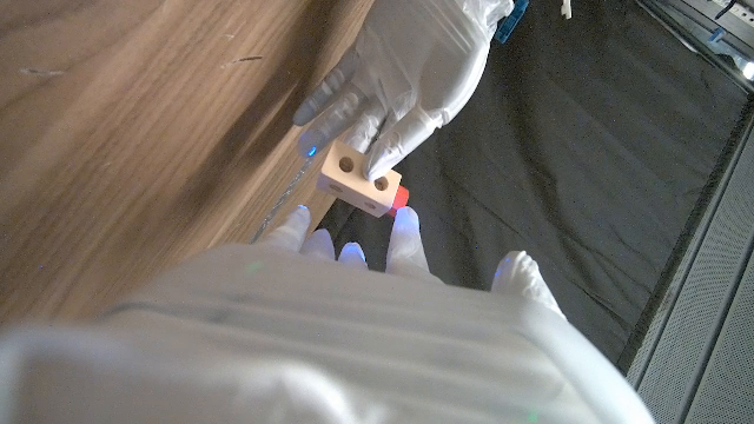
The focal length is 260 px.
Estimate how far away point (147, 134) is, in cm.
16.5
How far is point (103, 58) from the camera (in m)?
0.127
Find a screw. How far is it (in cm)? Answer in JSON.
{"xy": [399, 194], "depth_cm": 22.2}
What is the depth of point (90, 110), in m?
0.134
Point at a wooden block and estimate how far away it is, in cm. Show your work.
Position in the image: (359, 177)
Edges: (323, 162), (395, 198)
Size in the image = √((395 − 323)² + (198 − 162)²) = 80 px
Physical size ≈ 6.2 cm
Distance from the camera = focal length × physical size / size in the image = 260 × 6.2 / 80 = 20.1 cm
